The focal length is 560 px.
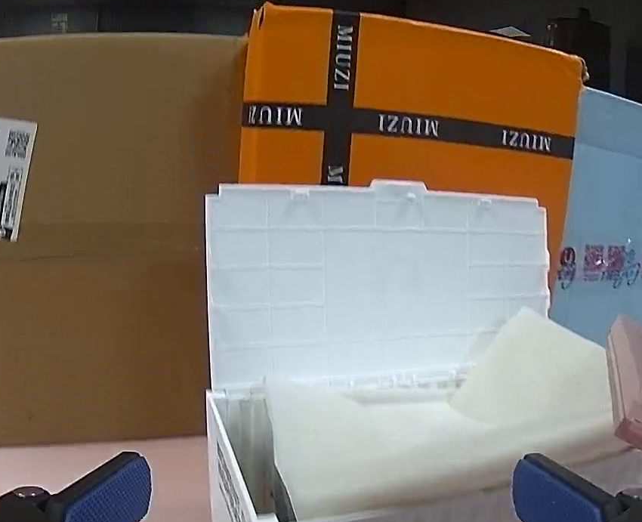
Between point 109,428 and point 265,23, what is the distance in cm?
29.4

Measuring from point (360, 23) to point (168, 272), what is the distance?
0.197m

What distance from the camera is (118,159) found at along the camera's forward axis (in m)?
0.337

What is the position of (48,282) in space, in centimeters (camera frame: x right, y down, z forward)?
(-17.8, 1.1, 33.9)

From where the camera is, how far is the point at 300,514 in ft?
0.592

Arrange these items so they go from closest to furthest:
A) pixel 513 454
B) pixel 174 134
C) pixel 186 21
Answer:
1. pixel 513 454
2. pixel 174 134
3. pixel 186 21

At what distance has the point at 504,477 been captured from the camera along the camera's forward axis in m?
0.199

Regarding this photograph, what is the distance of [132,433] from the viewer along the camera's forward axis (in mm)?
387

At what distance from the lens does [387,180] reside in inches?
11.92

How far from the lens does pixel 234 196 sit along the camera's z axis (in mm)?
276

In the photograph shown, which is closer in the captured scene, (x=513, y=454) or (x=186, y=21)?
(x=513, y=454)

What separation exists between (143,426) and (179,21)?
13.290 feet

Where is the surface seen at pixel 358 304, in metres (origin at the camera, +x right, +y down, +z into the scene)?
(0.019, 0.022, 0.294)

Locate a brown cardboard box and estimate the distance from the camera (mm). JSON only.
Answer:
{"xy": [26, 322], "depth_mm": 341}

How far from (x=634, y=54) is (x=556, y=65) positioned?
3171mm

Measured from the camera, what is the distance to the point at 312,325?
0.286 meters

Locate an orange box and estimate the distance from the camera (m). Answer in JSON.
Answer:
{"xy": [404, 96], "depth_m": 0.305}

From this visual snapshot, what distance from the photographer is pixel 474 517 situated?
0.201 m

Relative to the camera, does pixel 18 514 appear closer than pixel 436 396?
Yes
